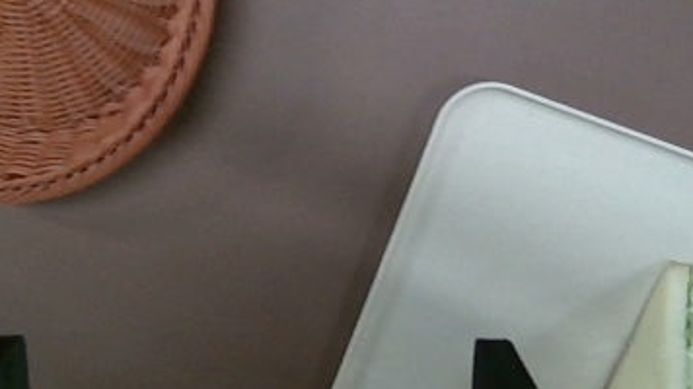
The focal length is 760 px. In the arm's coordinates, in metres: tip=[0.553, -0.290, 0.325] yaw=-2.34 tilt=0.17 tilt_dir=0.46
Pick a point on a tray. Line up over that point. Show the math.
Tray: pixel (544, 220)
Where the gripper would land: (372, 132)
Gap right in the image ≈ 0.107 m
Gap up in the image ≈ -0.054 m
Image right, in the arm's axes = (cos(yaw), sin(yaw)) = (cos(-2.34), sin(-2.34)) = (-0.696, -0.718)
Image up, in the arm's axes = (-sin(yaw), cos(yaw)) = (0.718, -0.696)
Move = gap right × image right + gap up × image up = 0.107 × (-0.696, -0.718) + (-0.054) × (0.718, -0.696) = (-0.113, -0.039) m
Target = tip + move = (0.553, -0.290) + (-0.113, -0.039) = (0.440, -0.329) m
Length of the move = √((-0.113)² + (-0.039)²) = 0.120 m
Lined up already (within 0.02 m)? 0.120 ≥ 0.02, so no
